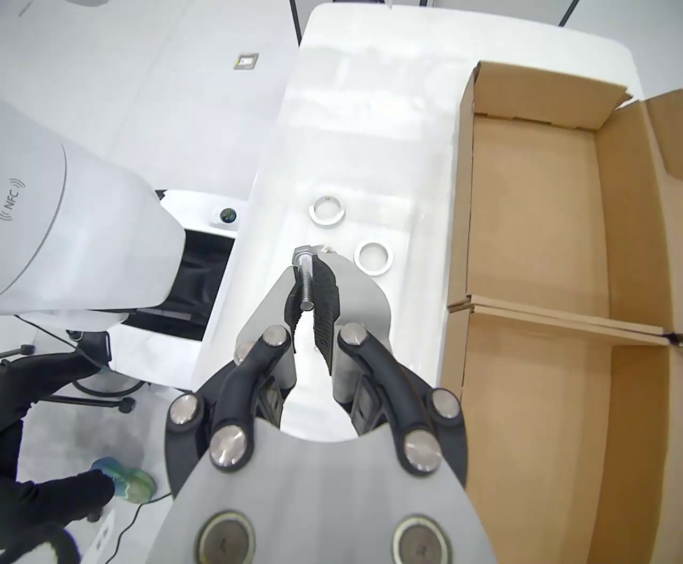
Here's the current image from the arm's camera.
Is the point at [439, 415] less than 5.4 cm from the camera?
No.
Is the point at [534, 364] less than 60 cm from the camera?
Yes.
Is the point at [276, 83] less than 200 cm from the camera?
Yes.
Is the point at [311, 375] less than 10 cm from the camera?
No.
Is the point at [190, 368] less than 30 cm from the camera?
No.
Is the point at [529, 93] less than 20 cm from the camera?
No.
